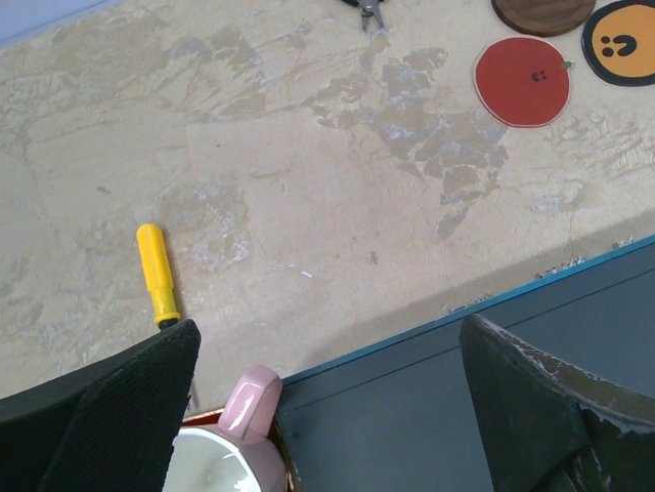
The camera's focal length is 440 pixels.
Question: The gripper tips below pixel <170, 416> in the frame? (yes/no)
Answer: No

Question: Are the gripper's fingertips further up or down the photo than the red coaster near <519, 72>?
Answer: Down

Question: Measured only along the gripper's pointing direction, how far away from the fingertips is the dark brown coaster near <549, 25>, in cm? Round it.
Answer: Roughly 32 cm

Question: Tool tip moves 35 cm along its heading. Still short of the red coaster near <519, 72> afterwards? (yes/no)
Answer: No

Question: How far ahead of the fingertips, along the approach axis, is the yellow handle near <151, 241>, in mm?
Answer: Roughly 155 mm

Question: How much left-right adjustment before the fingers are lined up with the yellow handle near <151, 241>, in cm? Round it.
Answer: 15 cm left

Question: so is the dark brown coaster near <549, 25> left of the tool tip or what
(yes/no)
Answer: No

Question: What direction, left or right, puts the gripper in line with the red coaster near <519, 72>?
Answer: Right

